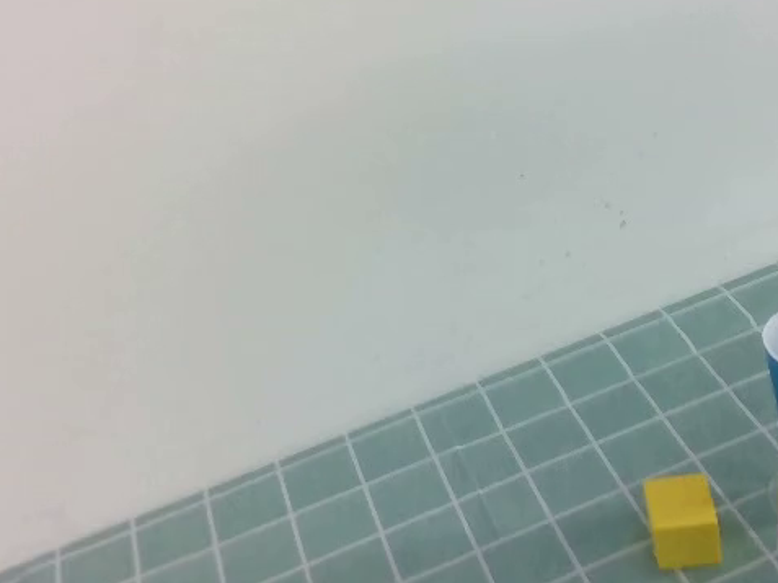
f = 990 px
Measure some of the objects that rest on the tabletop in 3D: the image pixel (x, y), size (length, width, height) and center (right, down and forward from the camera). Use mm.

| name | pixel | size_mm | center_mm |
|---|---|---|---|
| yellow cube | [682, 516] | [37, 35, 38] | [166, 133, 552] |

